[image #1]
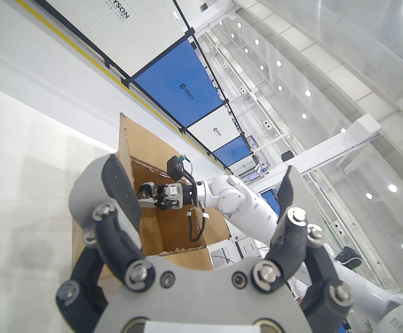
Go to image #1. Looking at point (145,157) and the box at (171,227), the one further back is the box at (171,227).
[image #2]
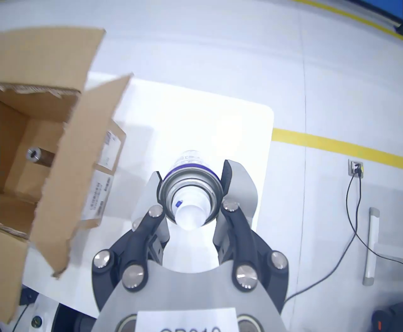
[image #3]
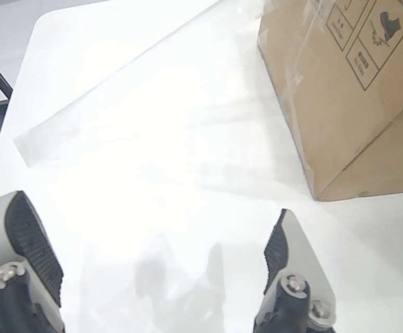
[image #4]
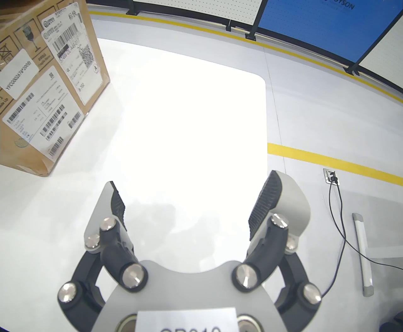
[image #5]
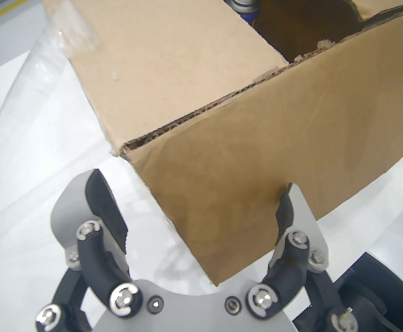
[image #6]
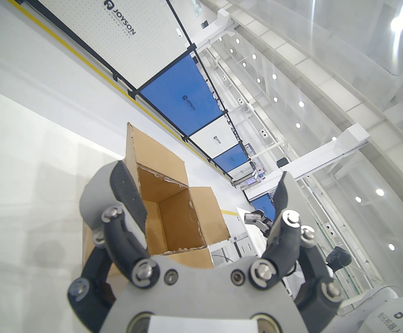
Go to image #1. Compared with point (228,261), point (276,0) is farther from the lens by 95.4 inches.
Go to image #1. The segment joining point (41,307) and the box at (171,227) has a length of 14.9 inches.
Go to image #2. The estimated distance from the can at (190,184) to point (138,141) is 12.8 inches.
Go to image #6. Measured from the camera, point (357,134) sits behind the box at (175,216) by 125.5 inches.
